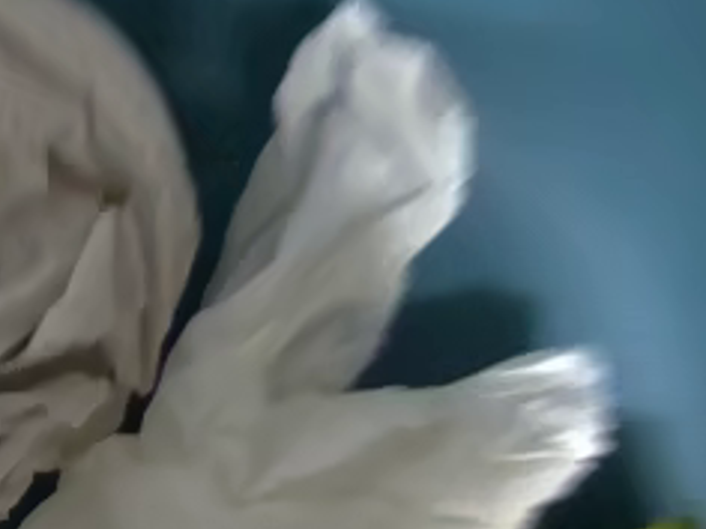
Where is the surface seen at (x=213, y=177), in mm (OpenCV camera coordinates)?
(-21, -13, 144)

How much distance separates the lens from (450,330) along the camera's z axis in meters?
0.151

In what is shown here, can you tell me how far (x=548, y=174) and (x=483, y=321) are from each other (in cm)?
2.4

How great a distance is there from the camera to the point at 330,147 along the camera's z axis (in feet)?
0.429

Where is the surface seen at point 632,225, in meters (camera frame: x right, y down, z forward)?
(0.040, -0.005, 0.148)

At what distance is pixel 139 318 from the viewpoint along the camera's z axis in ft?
0.415

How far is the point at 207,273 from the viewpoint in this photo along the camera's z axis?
0.460ft

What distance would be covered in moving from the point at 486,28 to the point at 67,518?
3.42 inches

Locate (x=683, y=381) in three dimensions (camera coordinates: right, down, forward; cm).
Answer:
(4.9, 1.8, 15.2)

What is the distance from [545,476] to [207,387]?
47 mm

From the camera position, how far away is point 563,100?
14.1 cm

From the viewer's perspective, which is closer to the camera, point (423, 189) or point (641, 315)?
point (423, 189)

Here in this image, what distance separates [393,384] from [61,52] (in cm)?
6.8

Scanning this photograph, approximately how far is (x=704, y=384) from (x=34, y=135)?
10.4cm

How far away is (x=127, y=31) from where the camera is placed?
0.430 ft

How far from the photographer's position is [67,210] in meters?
0.121

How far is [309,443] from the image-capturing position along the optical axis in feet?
0.422

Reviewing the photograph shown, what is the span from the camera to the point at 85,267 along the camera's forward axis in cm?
11.9

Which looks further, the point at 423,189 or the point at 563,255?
the point at 563,255

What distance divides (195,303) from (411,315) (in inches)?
1.32

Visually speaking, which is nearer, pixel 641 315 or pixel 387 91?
pixel 387 91
